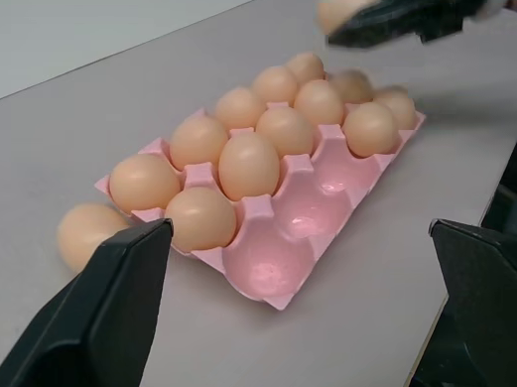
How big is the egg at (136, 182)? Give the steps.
True span ≈ 3.8 cm
Opposite edges: (109, 186), (176, 177)
Span in the image = √((176 - 109)² + (186 - 177)²) = 68 px
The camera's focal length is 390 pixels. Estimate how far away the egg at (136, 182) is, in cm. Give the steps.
Depth = focal length · true span / span in the image = 390 · 3.8 / 68 = 21.8 cm
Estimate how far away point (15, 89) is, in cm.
33.4
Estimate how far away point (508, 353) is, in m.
0.073
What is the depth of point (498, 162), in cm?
33.3
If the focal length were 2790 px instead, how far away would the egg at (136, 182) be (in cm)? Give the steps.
Depth = focal length · true span / span in the image = 2790 · 3.8 / 68 = 155.9 cm
